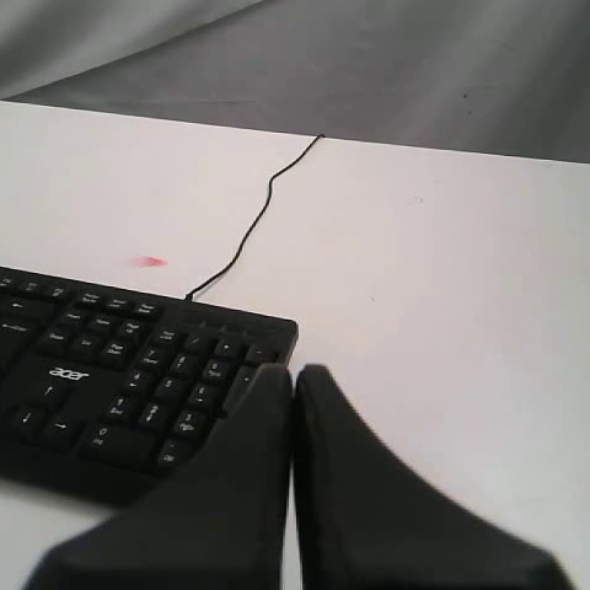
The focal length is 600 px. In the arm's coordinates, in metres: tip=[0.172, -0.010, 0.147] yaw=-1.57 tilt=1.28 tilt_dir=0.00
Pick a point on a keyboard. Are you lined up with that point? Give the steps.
Keyboard: pixel (79, 361)
Going straight down, the gripper lands: below the picture
Gap right in the picture ≈ -0.114 m
Gap up in the picture ≈ 0.167 m
Picture right, in the arm's axes = (cos(yaw), sin(yaw)) = (cos(-1.57), sin(-1.57)) = (0.001, -1.000)
Picture up, in the arm's axes = (-sin(yaw), cos(yaw)) = (1.000, 0.001)
Move = gap right * picture right + gap up * picture up = -0.114 * (0.001, -1.000) + 0.167 * (1.000, 0.001) = (0.167, 0.114) m
New position = tip + move = (0.172, -0.010) + (0.167, 0.114) = (0.339, 0.104) m
Distance to move = sqrt(0.167^2 + 0.114^2) = 0.202 m
Lined up (within 0.02 m)? 0.202 >= 0.02, so no
